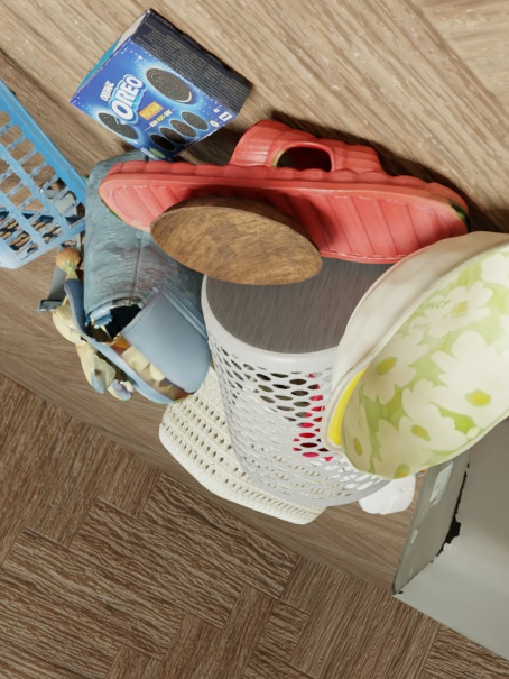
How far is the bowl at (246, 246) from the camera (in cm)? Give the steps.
Opposite edges: (150, 234), (317, 249)
Physical size across the line of sight ≈ 10.7 cm
Size in the image = √((317 − 150)² + (249 − 234)²) = 168 px
Focal length ≈ 1030 px
Distance from the camera = focal length × physical size ÷ size in the image = 1030 × 10.7 ÷ 168 = 65.6 cm
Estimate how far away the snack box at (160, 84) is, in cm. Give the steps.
Opposite edges: (107, 49), (216, 131)
Physical size across the line of sight ≈ 9.0 cm
Size in the image = √((216 − 107)² + (131 − 49)²) = 136 px
Distance from the camera = focal length × physical size ÷ size in the image = 1030 × 9.0 ÷ 136 = 68.2 cm
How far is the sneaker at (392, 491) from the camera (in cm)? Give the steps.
Opposite edges: (330, 401), (396, 513)
Physical size across the line of sight ≈ 12.1 cm
Size in the image = √((396 − 330)² + (513 − 401)²) = 130 px
Distance from the camera = focal length × physical size ÷ size in the image = 1030 × 12.1 ÷ 130 = 95.9 cm
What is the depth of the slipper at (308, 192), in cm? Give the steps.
Opposite edges: (108, 170), (468, 224)
Physical size across the line of sight ≈ 23.8 cm
Size in the image = √((468 − 108)² + (224 − 170)²) = 364 px
Distance from the camera = focal length × physical size ÷ size in the image = 1030 × 23.8 ÷ 364 = 67.3 cm
